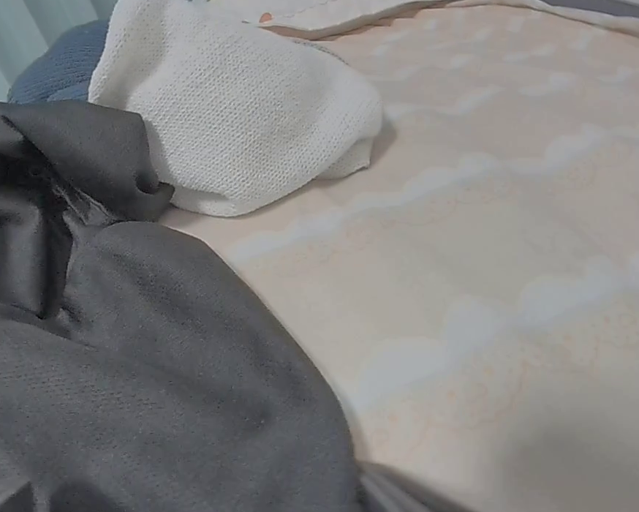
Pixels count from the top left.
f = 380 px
Of the point at <30, 17> and the point at <231, 171>, which is a longer way from the camera?
A) the point at <231, 171>
B) the point at <30, 17>
B)
what depth is the point at <246, 461> at
A) 8.5 cm
B) 20.5 cm
C) 13.2 cm
A)
depth from camera for the point at <152, 246>
A) 6.2 cm
B) 14.1 cm
C) 9.3 cm
B)
Tell me how far it is between the point at <152, 246> and the point at <215, 104>.
A) 7.1 cm
B) 14.0 cm
A)
